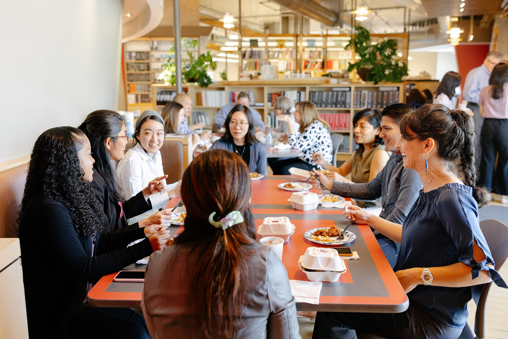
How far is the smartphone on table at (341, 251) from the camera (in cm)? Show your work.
Opposite edges: (331, 248), (350, 247)
Actual size ≈ 7.5 cm
Size in the image = √((350 - 331)² + (248 - 247)²) = 19 px
Focal length ≈ 390 px
Depth = focal length · actual size / size in the image = 390 · 7.5 / 19 = 153.9 cm
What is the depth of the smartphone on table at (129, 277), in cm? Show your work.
Opposite edges: (114, 277), (144, 277)
Actual size ≈ 10.6 cm
Size in the image = 144 - 114 = 30 px
Depth = focal length · actual size / size in the image = 390 · 10.6 / 30 = 137.8 cm
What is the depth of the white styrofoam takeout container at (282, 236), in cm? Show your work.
Opposite edges: (256, 233), (294, 232)
Actual size ≈ 16.5 cm
Size in the image = √((294 - 256)² + (233 - 232)²) = 38 px
Depth = focal length · actual size / size in the image = 390 · 16.5 / 38 = 169.3 cm
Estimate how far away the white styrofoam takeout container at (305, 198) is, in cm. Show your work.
Opposite edges: (287, 199), (317, 196)
Actual size ≈ 17.2 cm
Size in the image = √((317 - 287)² + (199 - 196)²) = 30 px
Depth = focal length · actual size / size in the image = 390 · 17.2 / 30 = 223.6 cm
